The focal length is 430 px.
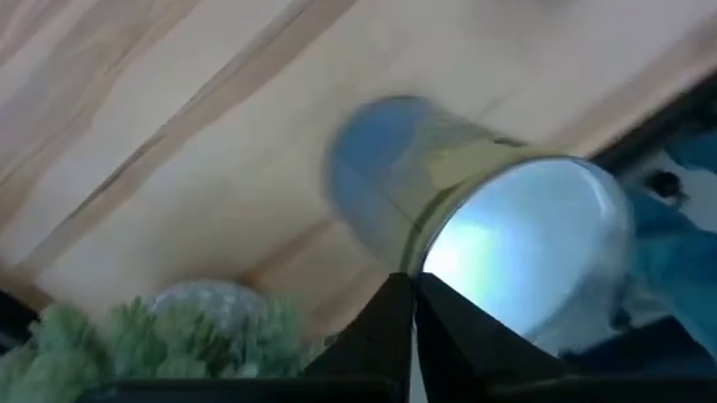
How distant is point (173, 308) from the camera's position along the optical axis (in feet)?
0.53

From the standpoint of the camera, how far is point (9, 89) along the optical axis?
19.1 centimetres

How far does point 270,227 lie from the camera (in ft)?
0.73

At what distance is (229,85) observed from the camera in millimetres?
193

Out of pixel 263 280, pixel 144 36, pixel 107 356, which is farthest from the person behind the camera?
pixel 263 280

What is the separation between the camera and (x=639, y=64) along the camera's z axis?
0.20 metres

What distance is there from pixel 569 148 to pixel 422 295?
15.8cm

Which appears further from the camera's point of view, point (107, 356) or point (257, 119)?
point (257, 119)

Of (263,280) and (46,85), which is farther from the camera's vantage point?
(263,280)

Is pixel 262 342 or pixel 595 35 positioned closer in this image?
pixel 262 342

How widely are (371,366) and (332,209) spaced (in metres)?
0.16

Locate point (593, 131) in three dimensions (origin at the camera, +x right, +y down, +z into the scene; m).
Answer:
(0.115, -0.034, 0.207)

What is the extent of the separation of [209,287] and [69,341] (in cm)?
7.5

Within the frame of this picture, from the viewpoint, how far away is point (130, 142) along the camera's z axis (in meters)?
0.20

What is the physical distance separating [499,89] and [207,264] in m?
0.17

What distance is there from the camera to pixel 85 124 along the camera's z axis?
19.8cm

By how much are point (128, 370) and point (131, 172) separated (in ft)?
0.33

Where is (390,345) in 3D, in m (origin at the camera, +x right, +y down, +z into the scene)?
(0.005, 0.023, 0.067)

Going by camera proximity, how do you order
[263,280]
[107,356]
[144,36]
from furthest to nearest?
[263,280] → [144,36] → [107,356]

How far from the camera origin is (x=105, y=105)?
19.5 centimetres

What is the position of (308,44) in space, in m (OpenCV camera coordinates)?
(-0.021, -0.068, 0.188)

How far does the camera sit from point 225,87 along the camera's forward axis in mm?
194

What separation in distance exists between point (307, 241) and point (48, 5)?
0.487 ft
